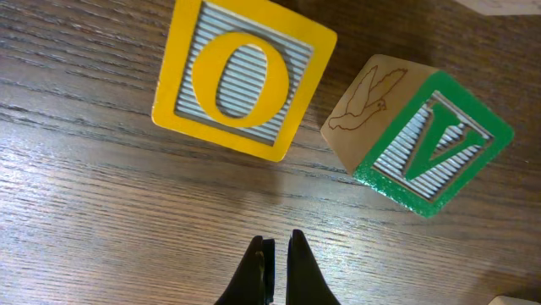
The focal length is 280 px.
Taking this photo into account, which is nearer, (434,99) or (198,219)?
(434,99)

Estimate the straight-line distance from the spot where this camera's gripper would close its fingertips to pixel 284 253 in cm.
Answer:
2.5

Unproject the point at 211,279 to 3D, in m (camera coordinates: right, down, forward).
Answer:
(-0.026, 0.055, 0.120)

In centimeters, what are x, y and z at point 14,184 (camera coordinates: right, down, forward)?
(-8.8, 1.1, 9.3)

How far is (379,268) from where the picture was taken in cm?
12.7

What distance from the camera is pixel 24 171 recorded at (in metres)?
0.09

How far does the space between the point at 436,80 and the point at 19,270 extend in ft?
0.52

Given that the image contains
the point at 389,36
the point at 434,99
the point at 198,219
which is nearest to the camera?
the point at 434,99

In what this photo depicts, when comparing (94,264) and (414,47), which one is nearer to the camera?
(414,47)

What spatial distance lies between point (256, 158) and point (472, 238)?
10.8cm

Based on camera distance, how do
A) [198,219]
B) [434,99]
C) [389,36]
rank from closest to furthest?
1. [434,99]
2. [389,36]
3. [198,219]

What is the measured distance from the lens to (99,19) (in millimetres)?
75

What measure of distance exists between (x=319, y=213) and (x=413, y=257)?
0.06 m

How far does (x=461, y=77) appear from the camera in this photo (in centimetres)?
9.1

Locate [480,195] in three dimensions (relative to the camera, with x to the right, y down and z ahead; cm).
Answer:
(8.8, 1.8, 11.4)

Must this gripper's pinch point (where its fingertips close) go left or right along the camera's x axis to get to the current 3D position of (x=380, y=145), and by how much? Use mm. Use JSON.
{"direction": "right", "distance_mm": 27}

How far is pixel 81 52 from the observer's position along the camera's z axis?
78mm

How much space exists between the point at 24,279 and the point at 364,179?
0.14 metres

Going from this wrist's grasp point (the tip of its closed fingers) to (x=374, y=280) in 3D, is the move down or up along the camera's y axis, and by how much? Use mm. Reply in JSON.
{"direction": "down", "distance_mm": 27}

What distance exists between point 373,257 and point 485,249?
55 mm

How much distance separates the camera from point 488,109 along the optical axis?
0.06 m

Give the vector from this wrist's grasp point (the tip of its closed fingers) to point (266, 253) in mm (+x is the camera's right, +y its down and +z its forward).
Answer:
(0, 1, 1)

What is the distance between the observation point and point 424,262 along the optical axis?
0.421ft

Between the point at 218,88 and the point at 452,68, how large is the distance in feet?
0.26

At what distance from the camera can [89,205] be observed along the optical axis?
0.325 feet

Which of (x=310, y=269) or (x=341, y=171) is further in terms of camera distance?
(x=341, y=171)

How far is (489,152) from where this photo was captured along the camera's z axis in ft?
0.22
